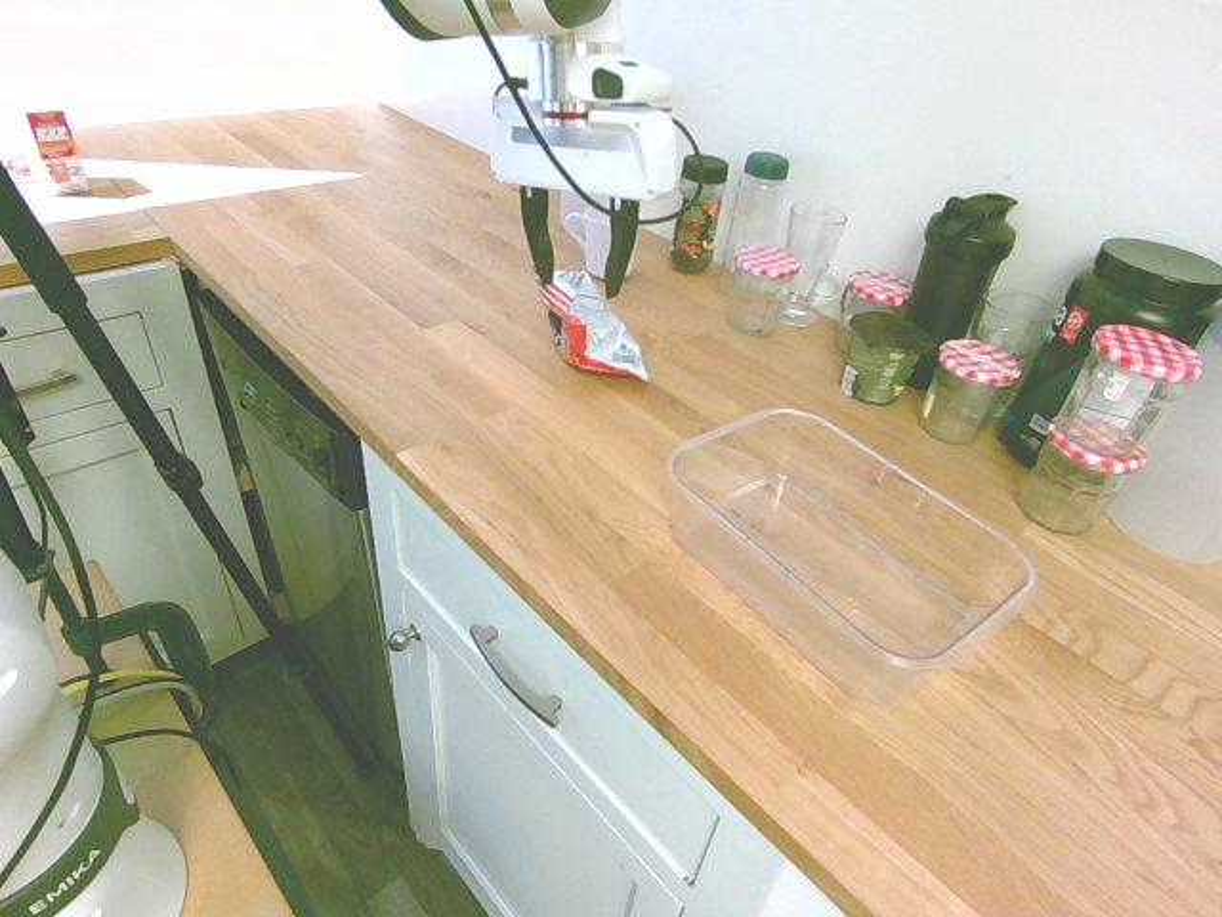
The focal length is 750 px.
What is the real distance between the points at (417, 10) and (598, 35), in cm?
14.8
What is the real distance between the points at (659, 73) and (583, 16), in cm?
9.3
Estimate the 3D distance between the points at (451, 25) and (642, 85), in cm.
15.8
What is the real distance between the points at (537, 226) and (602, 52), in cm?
17.6
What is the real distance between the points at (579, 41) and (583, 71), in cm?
2.4
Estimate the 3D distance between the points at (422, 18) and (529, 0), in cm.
9.8
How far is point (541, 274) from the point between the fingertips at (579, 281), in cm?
4.3
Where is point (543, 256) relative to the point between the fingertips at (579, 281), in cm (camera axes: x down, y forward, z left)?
-2.7, 0.4, 3.7
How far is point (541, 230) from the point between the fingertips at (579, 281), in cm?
6.3
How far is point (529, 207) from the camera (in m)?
0.750
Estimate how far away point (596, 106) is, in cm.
64.2
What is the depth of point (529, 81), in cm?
66.2
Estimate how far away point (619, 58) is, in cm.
64.3
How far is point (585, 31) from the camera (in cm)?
62.1
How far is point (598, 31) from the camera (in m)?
0.626
